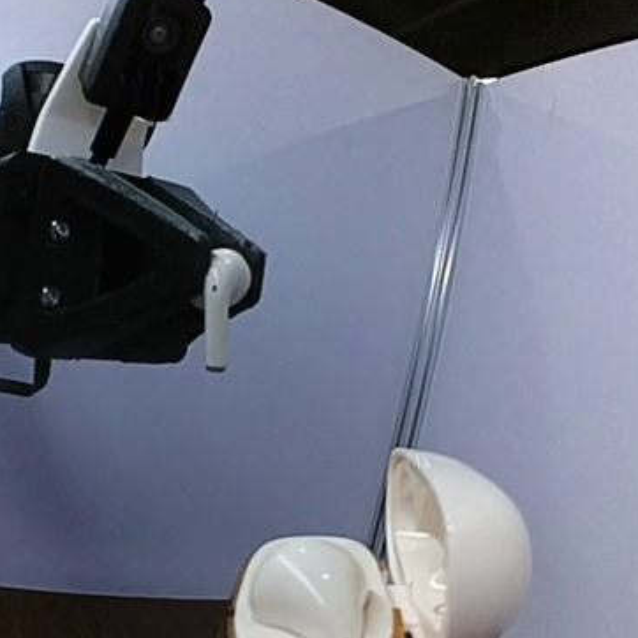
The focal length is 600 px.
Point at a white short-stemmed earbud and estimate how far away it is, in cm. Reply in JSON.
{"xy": [311, 586], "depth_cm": 7.1}
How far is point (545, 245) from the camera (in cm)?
81.9
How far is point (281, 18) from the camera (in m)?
0.817
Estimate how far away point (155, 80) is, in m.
0.194
